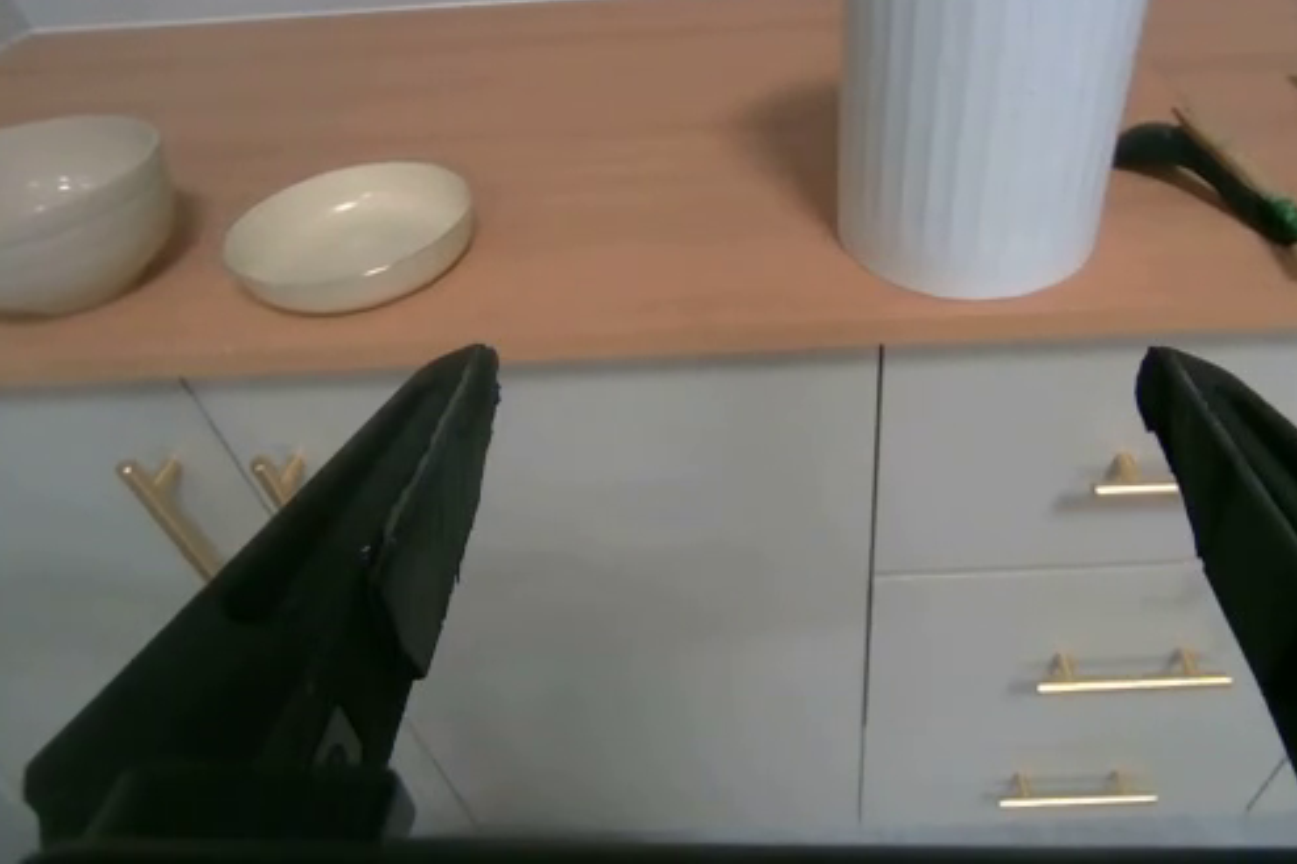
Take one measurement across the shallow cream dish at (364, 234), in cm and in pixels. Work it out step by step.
Real size ≈ 12.6 cm
Edge pixels: (237, 277), (471, 199)
Size in pixels = √((471 − 237)² + (277 − 199)²) = 247 px
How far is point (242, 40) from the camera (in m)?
0.757
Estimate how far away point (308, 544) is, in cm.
8.3
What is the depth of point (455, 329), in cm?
43.5
